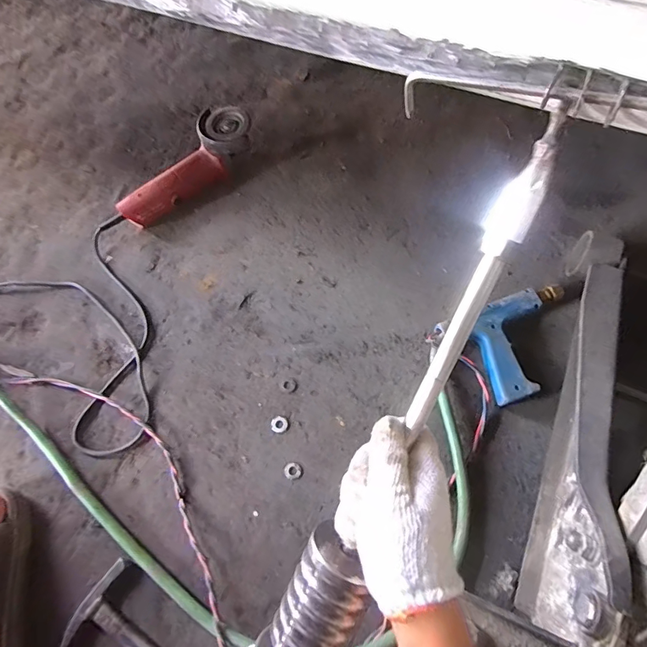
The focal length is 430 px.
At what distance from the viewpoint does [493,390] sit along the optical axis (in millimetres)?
641

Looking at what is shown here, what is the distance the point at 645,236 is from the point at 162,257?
84.6cm

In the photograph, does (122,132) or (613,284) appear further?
(122,132)

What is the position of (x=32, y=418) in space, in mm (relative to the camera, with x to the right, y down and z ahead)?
(-452, 148, 669)

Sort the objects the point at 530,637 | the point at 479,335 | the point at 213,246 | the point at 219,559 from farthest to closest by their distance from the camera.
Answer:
the point at 213,246 → the point at 479,335 → the point at 219,559 → the point at 530,637

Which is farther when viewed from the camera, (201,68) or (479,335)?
(201,68)

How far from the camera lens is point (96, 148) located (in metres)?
0.870

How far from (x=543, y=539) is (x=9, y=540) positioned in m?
0.704

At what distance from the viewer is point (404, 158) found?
0.837 metres

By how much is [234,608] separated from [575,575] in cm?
41.5

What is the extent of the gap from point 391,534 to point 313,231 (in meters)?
0.583

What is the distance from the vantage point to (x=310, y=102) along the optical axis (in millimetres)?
890

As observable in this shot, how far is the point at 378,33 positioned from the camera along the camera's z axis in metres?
0.287

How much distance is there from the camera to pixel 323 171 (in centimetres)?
82.9

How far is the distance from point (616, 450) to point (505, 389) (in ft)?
0.493

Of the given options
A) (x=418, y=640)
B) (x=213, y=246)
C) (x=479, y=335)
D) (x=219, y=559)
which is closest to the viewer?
(x=418, y=640)

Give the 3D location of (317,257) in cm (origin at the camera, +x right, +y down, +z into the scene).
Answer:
(-1.0, -11.7, 76.1)

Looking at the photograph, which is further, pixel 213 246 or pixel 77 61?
pixel 77 61

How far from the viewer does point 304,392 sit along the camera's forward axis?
2.202ft

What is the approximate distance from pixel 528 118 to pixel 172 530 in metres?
0.963

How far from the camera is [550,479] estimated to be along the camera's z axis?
0.583 meters

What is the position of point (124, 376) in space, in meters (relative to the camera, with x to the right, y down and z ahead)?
(-0.317, 0.084, 0.685)

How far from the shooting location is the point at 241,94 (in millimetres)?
913
